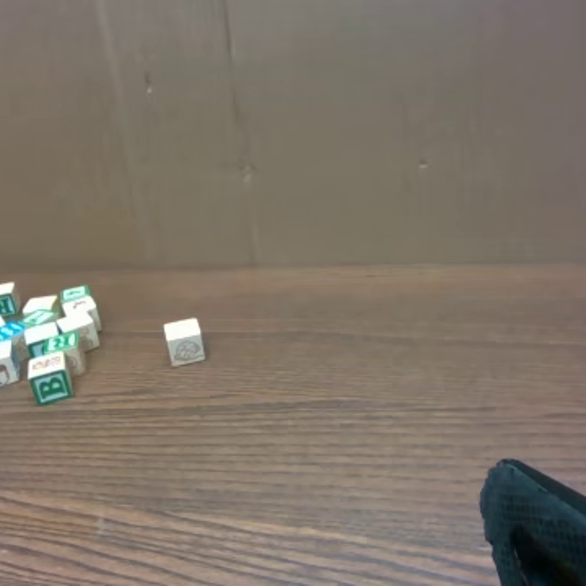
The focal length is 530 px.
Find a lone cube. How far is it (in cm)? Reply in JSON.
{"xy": [188, 341], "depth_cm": 46.3}
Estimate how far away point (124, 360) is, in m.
0.494
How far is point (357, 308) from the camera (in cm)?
52.5
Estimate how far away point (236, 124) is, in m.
0.586
